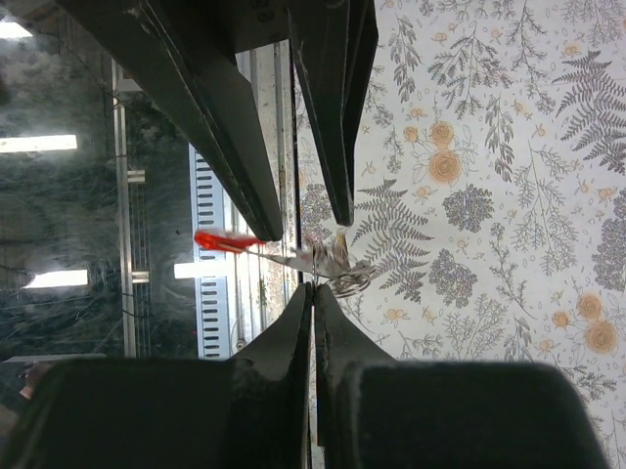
Between the point at (167, 94) and the point at (304, 232), the one that comes first in depth is the point at (167, 94).
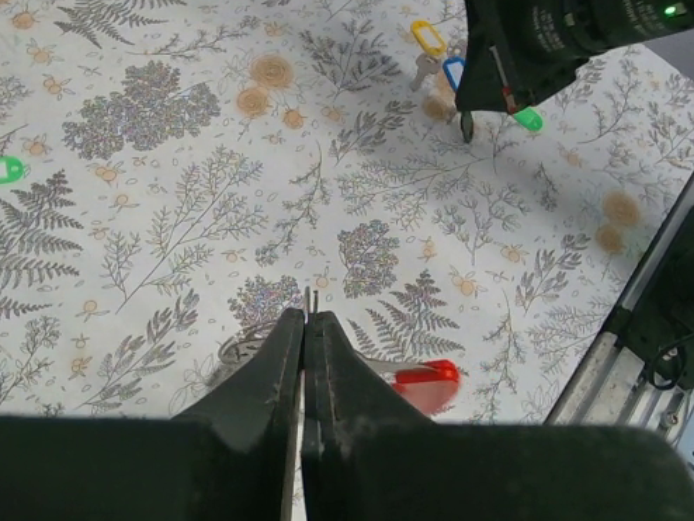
Between the point at (604, 11) and the point at (668, 236), the one that comes first in depth is the point at (604, 11).
